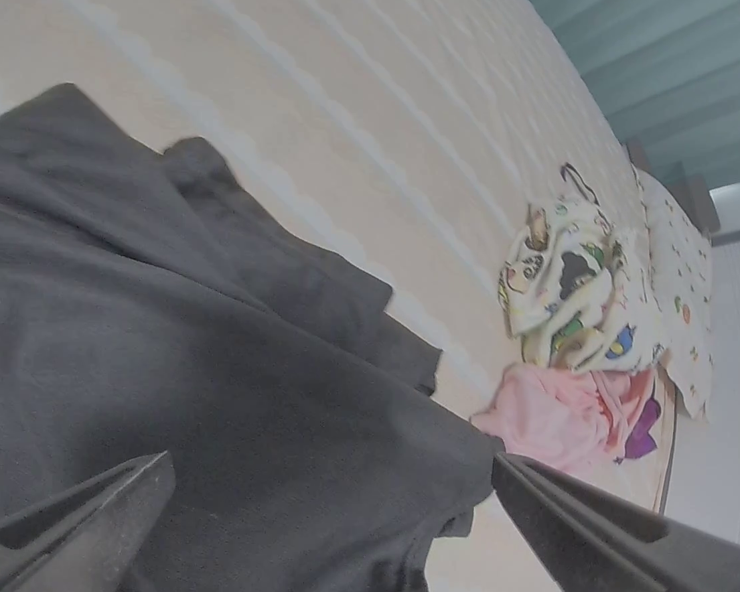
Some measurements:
Camera distance of the surface at <319, 30> in cm? Reply in plain English.
Close to 22.5 centimetres.
Can you estimate how far the surface at <558, 66> is from the surface at <342, 435> in cm? Reply in plain English.
About 93.0 centimetres apart.
Tell which is farther away: the surface at <158, 58> or the surface at <209, 530>. Reply in plain English.
I think the surface at <158, 58>.
Say the depth of the surface at <411, 125>. In cm, please. Reply in plain English.
The depth is 26.8 centimetres.
Range to the surface at <342, 435> in cm? Reply in plain English.
It's roughly 16.5 centimetres from the lens.
Give the depth of the surface at <558, 66> relative to the camera. In cm, please. Reply in plain English.
About 68.8 centimetres.
